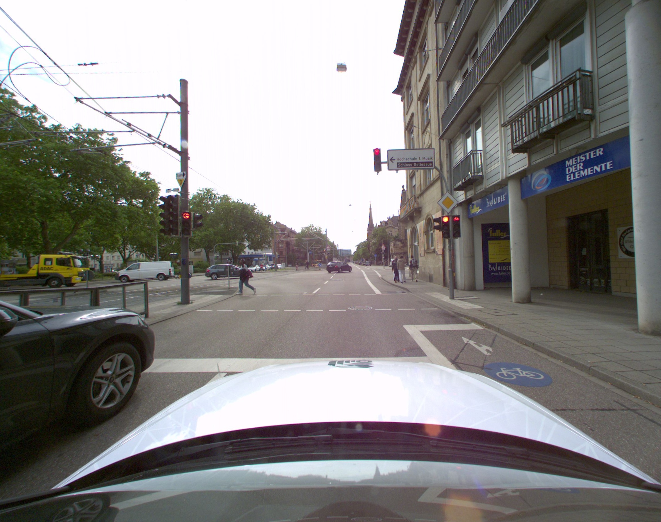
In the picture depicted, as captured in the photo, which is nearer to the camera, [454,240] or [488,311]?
[488,311]

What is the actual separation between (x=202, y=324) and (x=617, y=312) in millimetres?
10022

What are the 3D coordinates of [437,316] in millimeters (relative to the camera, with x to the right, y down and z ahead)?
(2766, 1414, 6837)

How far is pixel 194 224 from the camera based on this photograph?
32.4ft

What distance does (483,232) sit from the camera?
466 inches

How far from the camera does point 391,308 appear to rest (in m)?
8.17

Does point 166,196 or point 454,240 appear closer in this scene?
point 166,196

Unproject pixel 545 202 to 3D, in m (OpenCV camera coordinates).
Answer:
(9.66, -2.59, 11.52)

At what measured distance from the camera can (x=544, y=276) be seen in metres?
11.5

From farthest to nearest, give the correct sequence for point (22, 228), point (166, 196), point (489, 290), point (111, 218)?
point (22, 228), point (111, 218), point (489, 290), point (166, 196)

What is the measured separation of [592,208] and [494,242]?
136 inches

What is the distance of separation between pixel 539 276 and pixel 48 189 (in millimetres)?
38622

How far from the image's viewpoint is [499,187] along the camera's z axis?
9566mm

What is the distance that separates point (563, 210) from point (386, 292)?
8097mm

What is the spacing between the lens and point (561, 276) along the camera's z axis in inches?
426

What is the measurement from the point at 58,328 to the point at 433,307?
26.5 ft

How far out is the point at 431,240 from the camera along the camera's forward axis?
16262 millimetres

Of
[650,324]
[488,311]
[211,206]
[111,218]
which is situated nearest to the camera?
[650,324]

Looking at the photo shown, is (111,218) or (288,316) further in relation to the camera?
(111,218)

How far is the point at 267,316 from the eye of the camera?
749 centimetres

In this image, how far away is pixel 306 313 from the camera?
774 cm

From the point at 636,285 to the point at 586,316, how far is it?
1.55 meters

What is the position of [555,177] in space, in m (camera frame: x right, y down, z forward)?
(5.83, -2.12, 6.60)
